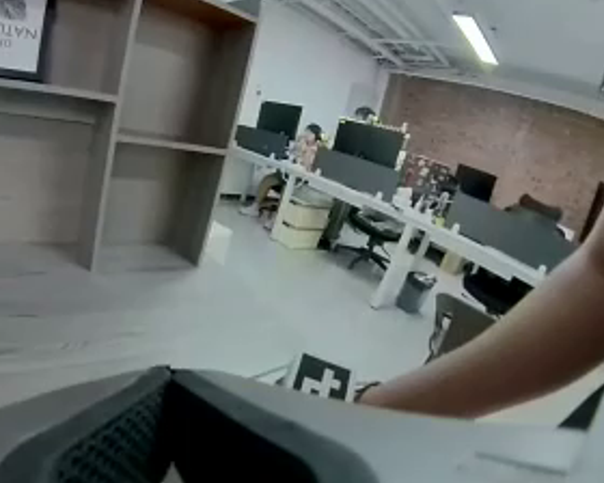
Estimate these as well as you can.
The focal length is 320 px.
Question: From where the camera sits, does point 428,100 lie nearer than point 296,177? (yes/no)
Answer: No

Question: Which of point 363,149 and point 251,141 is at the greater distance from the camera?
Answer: point 251,141

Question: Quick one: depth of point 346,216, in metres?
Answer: 3.62

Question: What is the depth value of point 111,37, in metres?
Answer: 0.46

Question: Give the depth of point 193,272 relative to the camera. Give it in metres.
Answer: 0.71

